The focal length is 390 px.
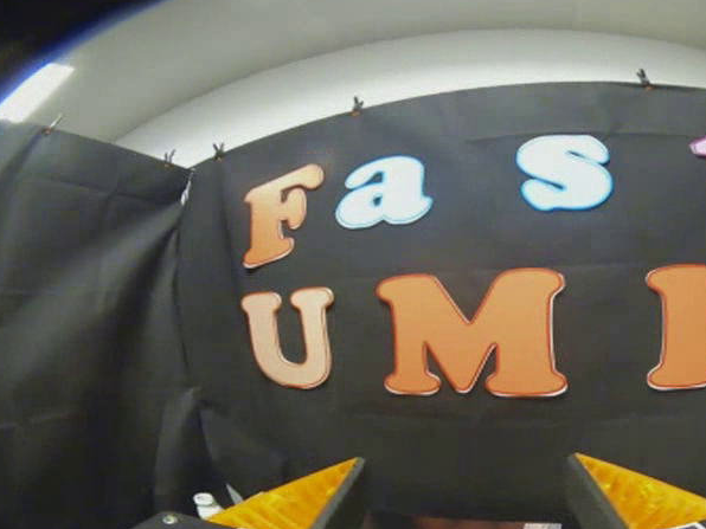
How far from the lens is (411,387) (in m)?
0.723

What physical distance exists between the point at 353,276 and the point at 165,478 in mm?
891

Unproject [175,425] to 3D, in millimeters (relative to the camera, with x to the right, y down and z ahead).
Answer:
(-568, 495, 984)

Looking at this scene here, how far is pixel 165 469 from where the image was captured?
0.909 meters

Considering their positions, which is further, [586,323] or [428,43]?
[428,43]

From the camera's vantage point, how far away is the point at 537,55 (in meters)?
0.889

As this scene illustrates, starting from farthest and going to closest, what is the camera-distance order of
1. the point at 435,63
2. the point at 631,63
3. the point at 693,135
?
the point at 435,63 > the point at 631,63 > the point at 693,135

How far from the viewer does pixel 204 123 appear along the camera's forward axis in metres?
1.497

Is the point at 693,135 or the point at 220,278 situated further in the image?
the point at 220,278

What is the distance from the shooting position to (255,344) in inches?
37.61

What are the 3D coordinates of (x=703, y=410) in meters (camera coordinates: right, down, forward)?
(0.612, 0.281, 0.432)

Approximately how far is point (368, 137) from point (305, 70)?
0.678 metres

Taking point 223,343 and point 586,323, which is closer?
point 586,323

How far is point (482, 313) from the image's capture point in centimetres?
67.6

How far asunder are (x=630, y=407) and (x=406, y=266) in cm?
53.4

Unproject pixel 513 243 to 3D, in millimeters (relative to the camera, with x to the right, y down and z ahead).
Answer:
(291, -52, 674)

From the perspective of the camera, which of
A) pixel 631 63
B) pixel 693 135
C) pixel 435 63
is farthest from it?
pixel 435 63

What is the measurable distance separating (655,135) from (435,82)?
63.7cm

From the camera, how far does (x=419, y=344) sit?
0.728m

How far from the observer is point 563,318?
1.975ft

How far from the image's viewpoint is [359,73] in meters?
1.148

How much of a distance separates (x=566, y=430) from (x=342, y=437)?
1.594 ft

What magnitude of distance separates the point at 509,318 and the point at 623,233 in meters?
0.283
